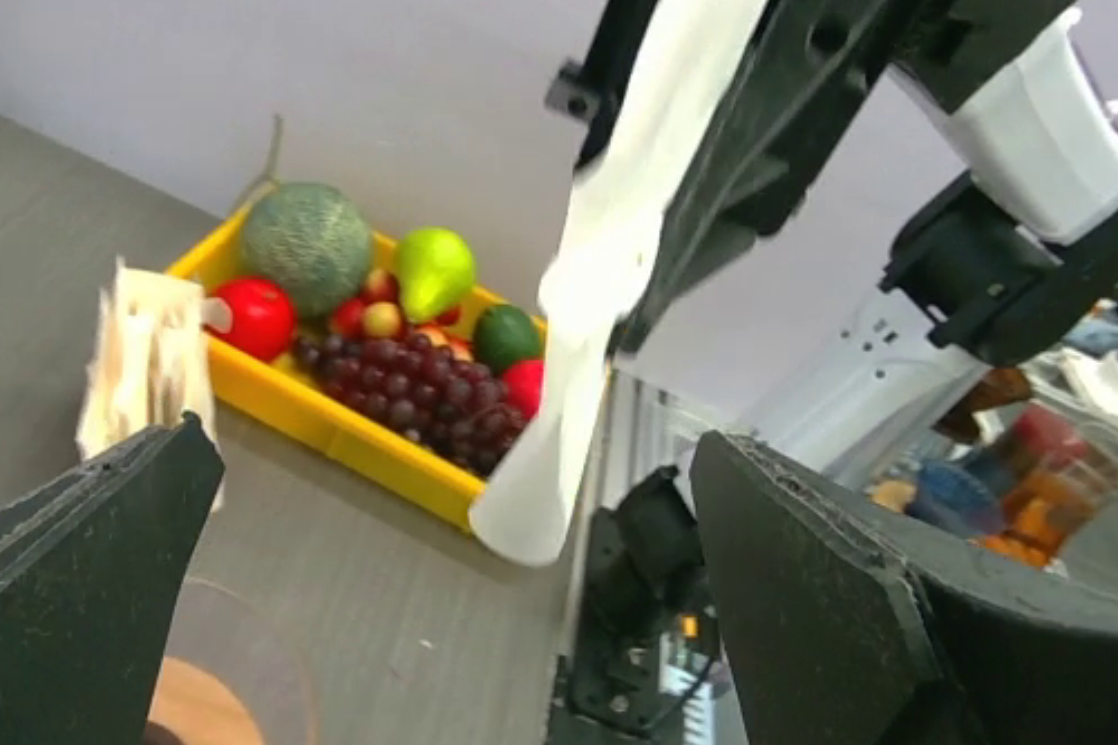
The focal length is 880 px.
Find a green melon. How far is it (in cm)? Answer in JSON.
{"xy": [305, 238], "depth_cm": 73.1}
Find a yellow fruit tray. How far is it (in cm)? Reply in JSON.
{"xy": [276, 394], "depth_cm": 67.2}
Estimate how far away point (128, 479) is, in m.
0.117
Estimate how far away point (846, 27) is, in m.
0.190
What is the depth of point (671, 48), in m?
0.134
